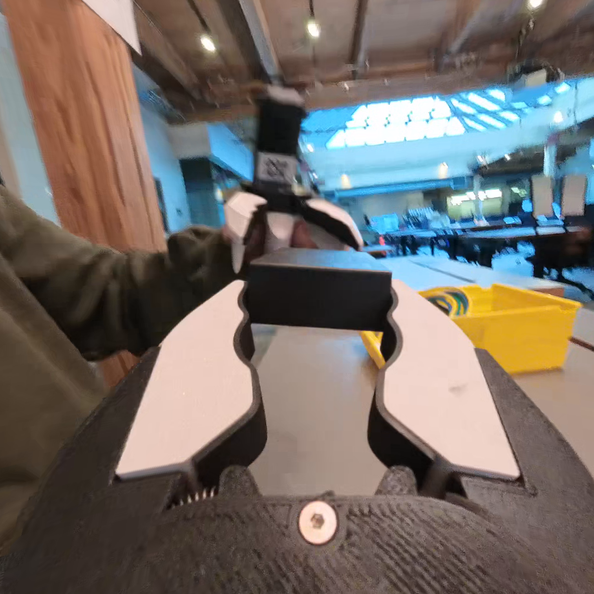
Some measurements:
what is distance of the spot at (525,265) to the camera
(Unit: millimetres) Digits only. 4649
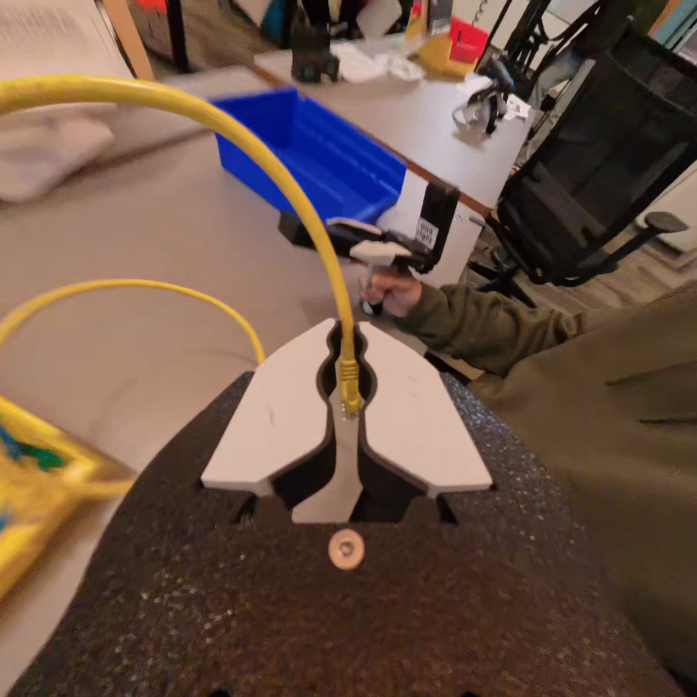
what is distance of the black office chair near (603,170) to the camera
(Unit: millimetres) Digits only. 991
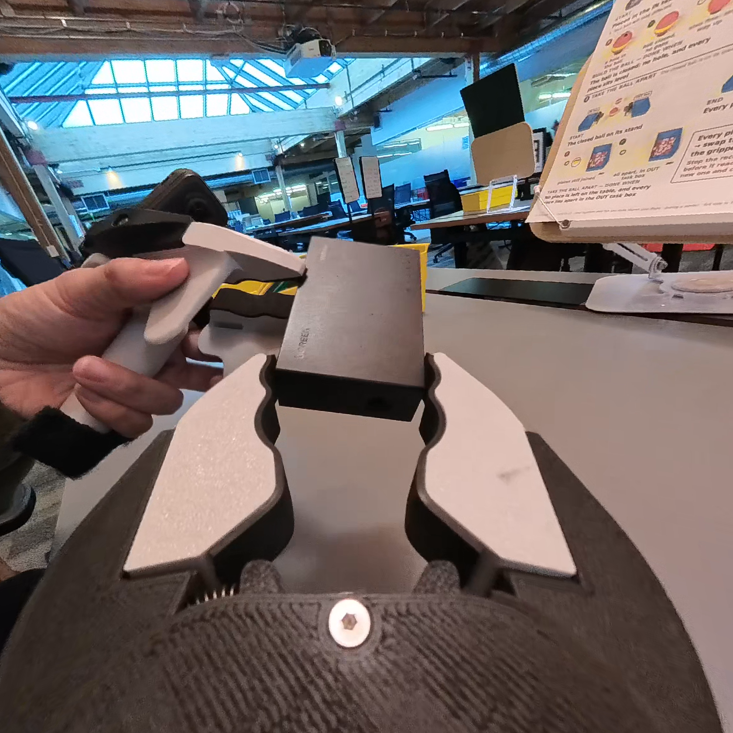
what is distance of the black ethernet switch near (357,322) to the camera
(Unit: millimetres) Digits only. 135
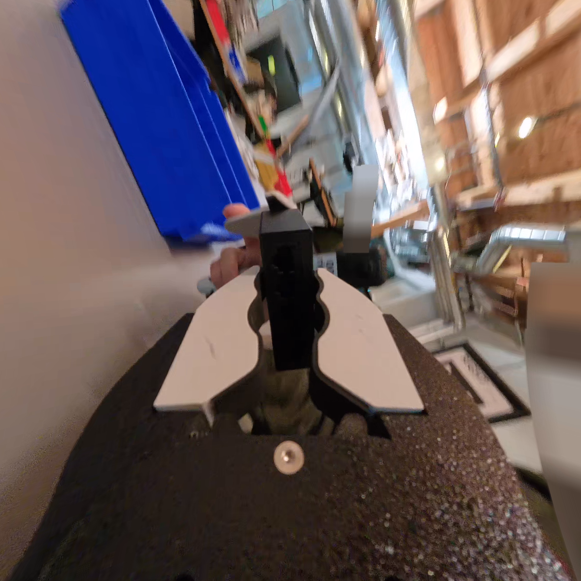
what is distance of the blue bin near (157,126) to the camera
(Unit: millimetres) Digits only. 275
